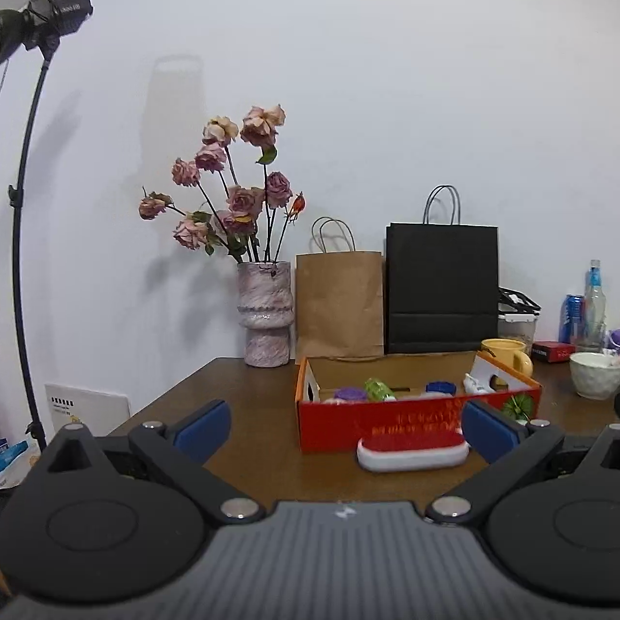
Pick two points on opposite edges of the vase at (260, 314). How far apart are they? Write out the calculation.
Real size ~ 11.9 cm
Opposite edges: (241, 315), (293, 314)
Size in the image = sqrt((293 - 241)**2 + (315 - 314)**2) = 52 px
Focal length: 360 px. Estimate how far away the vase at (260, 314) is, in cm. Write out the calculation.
Depth = focal length * real size / size in the image = 360 * 11.9 / 52 = 82.4 cm
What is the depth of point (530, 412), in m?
0.441
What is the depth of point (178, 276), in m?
0.911
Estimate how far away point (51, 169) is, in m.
0.876
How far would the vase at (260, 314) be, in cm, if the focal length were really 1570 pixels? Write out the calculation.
Depth = focal length * real size / size in the image = 1570 * 11.9 / 52 = 359.3 cm
